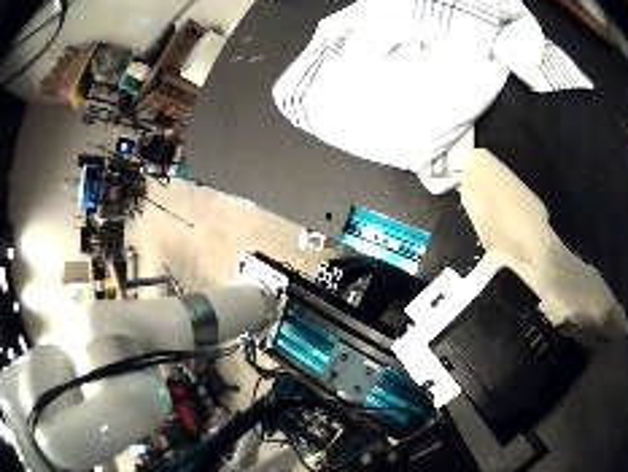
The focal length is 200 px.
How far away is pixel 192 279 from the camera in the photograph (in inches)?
71.78

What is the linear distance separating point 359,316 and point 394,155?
24.2 cm

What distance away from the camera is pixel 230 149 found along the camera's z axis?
1.167 feet

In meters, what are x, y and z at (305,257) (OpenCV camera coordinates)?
(-0.047, 0.122, 1.160)

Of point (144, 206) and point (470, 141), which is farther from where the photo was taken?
point (144, 206)

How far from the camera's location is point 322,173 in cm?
25.3

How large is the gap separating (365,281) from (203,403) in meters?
2.17

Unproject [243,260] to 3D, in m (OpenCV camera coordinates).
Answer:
(-0.144, 0.048, 0.406)

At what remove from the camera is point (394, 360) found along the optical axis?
263 millimetres

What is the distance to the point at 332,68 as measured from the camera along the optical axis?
233 millimetres

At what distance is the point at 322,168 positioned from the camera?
0.25 m

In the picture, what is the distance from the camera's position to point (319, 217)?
0.825 feet

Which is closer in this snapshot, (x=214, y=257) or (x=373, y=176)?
(x=373, y=176)

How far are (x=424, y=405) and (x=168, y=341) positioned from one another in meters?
0.39

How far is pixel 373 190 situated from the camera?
0.22 m

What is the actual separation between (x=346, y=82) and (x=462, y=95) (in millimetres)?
138

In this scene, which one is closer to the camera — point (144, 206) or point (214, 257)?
point (214, 257)
